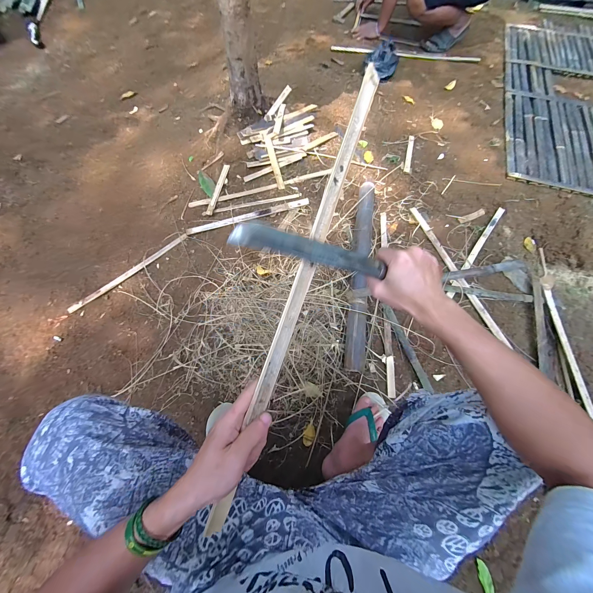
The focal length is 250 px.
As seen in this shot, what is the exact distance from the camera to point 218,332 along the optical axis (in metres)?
0.83

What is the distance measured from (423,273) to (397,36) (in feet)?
7.51

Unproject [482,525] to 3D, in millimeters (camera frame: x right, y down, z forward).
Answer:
(246, 304, 331)

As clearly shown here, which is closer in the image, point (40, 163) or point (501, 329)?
point (501, 329)

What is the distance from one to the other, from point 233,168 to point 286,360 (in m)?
0.82

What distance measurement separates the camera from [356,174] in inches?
43.14

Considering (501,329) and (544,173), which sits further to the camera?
(544,173)

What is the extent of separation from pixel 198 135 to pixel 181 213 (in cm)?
44.5

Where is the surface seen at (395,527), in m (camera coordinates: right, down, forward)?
(0.148, 0.345, 0.372)

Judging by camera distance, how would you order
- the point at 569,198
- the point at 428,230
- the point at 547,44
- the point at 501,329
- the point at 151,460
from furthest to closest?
1. the point at 547,44
2. the point at 569,198
3. the point at 428,230
4. the point at 501,329
5. the point at 151,460

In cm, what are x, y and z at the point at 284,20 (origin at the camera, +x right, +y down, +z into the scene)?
(-8.6, -192.5, 173.7)

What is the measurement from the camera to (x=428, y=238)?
3.249ft

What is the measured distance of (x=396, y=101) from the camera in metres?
1.38

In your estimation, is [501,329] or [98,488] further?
[501,329]

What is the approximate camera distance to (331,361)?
773mm

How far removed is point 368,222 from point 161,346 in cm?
83.9

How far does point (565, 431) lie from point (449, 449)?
146 mm

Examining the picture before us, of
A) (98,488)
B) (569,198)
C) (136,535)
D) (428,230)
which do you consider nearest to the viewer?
(136,535)

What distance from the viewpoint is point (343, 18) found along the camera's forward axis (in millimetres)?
1797

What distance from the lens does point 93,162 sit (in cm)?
116.7

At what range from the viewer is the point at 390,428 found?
494 millimetres

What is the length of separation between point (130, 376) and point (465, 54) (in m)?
2.57

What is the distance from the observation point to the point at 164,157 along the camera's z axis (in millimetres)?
1125
